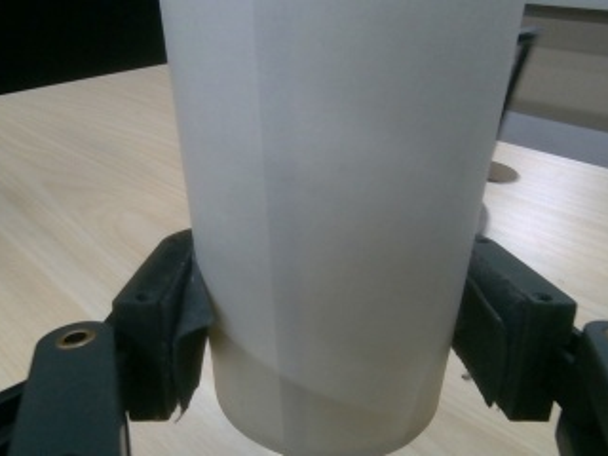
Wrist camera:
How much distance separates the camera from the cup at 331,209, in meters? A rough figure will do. The distance between the lens and the cup at 331,209 is 0.05 meters.
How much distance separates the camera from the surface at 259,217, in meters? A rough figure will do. The distance between the lens and the surface at 259,217 is 0.06 meters.
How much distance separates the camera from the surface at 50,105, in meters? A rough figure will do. The distance between the lens and the surface at 50,105 is 0.48 meters.
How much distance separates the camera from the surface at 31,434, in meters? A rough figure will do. The distance between the lens and the surface at 31,434 is 0.04 meters.
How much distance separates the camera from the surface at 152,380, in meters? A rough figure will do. The distance between the lens and the surface at 152,380 is 0.06 meters.
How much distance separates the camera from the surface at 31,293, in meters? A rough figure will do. The distance between the lens and the surface at 31,293 is 0.22 meters.
